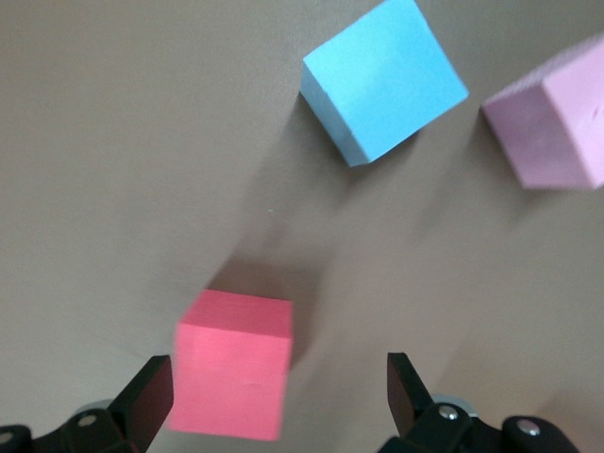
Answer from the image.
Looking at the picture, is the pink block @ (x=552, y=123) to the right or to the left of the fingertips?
right
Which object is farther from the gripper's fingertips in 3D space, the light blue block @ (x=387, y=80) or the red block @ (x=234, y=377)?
the light blue block
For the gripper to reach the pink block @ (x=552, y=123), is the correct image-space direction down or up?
up
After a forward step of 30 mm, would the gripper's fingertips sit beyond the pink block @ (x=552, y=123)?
no
